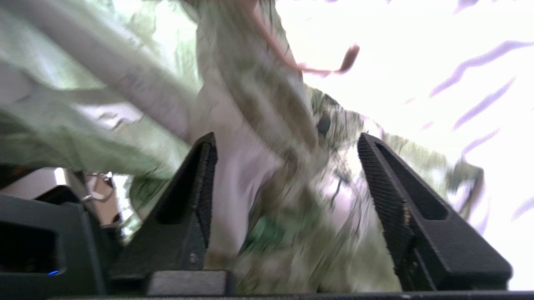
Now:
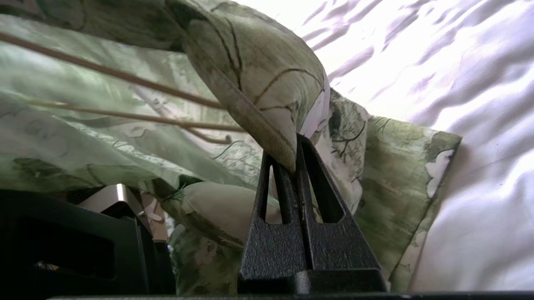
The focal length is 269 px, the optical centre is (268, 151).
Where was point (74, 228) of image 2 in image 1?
[4, 220]
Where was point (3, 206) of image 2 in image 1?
out of view
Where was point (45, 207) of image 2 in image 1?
out of view
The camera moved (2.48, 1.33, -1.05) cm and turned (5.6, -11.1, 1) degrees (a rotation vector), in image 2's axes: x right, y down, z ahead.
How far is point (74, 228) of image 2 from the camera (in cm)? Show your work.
In image 1: (4, 220)
Lens distortion: small
Without the rotation = (4, 220) rotated by (-5.6, 11.1, -1) degrees = (87, 240)
Parallax in x = 87 - 74 = 13 px
Pixels from centre = 87 - 268 = -181 px
Depth = (focal length × move right - pixels from centre × move ahead) / parallax = (269 × 2.48 - (-181) × (-1.05)) / 13 = (667.12 - 190.05) / 13 = 477.07 / 13 = 36.7 cm
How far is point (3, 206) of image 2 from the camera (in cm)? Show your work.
In image 1: out of view, so can't triangulate
Estimated depth ≈ 30.1 cm
